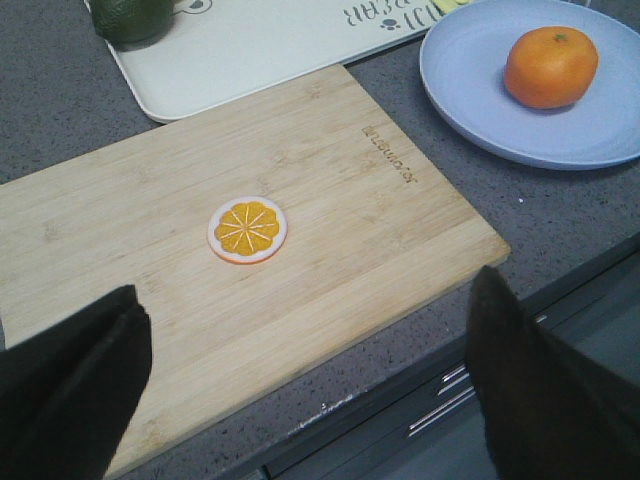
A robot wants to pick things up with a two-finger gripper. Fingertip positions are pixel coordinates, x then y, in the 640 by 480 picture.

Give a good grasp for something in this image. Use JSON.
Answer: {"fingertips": [[497, 55], [600, 91]]}

